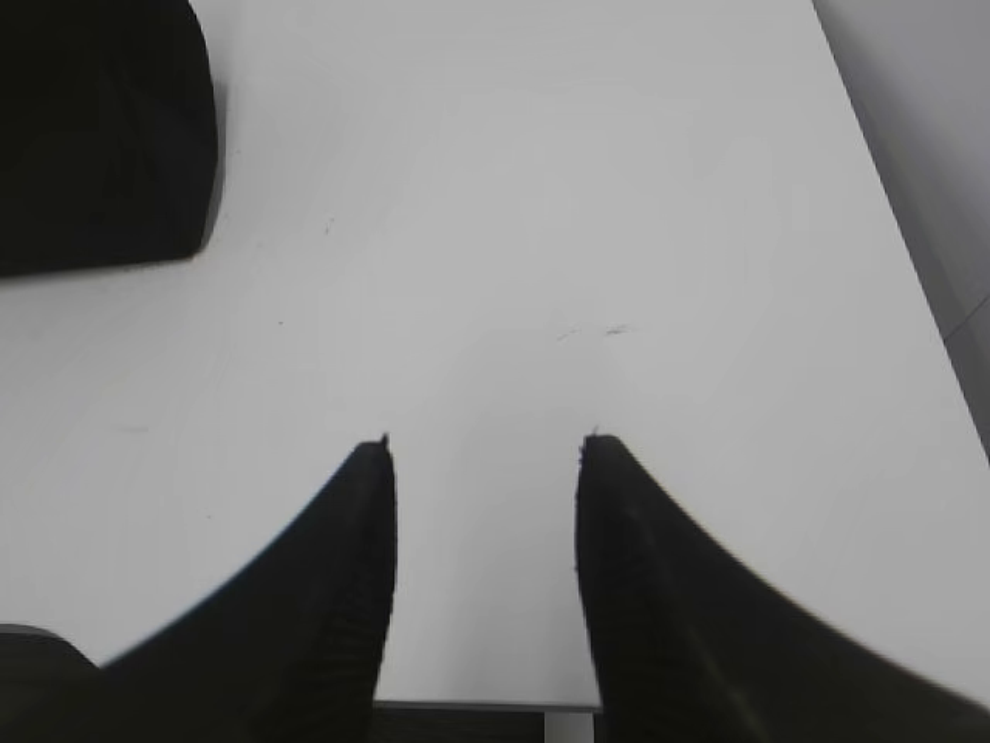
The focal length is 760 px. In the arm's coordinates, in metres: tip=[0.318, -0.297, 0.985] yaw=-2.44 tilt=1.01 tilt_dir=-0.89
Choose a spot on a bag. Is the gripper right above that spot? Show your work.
Bag: pixel (93, 140)
Where the gripper would land: (466, 707)
Offset right in the image ≈ -0.168 m
Offset up in the image ≈ 0.220 m
Image right, in the arm's axes = (cos(yaw), sin(yaw)) = (cos(-2.44), sin(-2.44)) = (-0.764, -0.645)
Image up, in the arm's axes = (-sin(yaw), cos(yaw)) = (0.645, -0.764)
Move = offset right * image right + offset up * image up = -0.168 * (-0.764, -0.645) + 0.220 * (0.645, -0.764) = (0.270, -0.060) m
Goal = tip + move = (0.318, -0.297) + (0.270, -0.060) = (0.588, -0.357) m
Distance to move = sqrt(0.270^2 + (-0.060)^2) = 0.277 m
Lined up (within 0.02 m)? 0.277 >= 0.02, so no
